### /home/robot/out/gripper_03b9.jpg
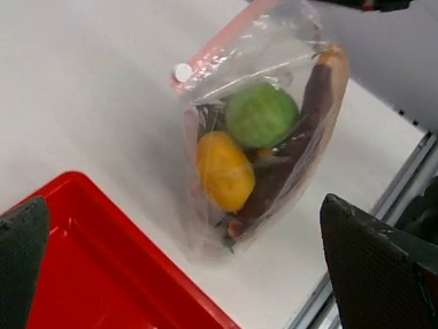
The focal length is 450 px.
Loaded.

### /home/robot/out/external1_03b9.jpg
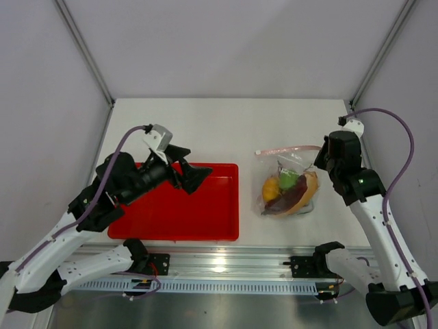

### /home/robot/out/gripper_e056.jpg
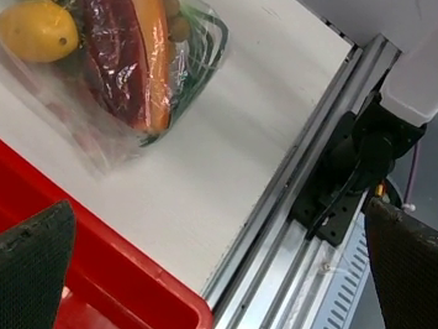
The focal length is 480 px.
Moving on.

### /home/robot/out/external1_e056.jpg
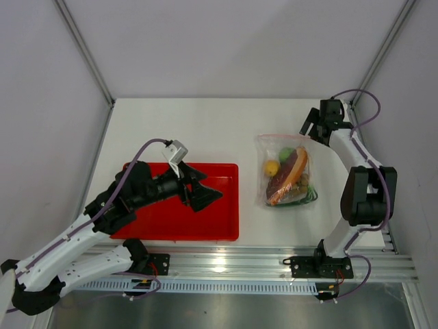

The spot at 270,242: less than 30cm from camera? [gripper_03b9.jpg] no
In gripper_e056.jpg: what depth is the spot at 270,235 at 53.0cm
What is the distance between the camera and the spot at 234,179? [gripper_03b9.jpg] 47.8cm
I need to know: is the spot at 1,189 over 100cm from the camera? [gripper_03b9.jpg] no
